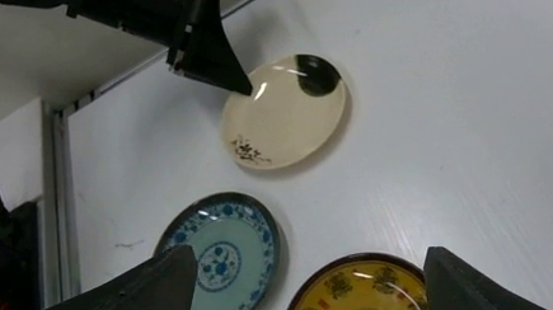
Must the gripper travel right to line up horizontally with the cream plate at (272, 127), which stays where it is? Answer in JSON.
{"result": false}

Along the horizontal axis, is the blue patterned plate at (230, 229) left of the end effector? Answer in JSON.
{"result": true}

In the picture, does the path from the cream plate at (272, 127) to the blue patterned plate at (230, 229) go down or up? Answer in JSON.
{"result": "down"}

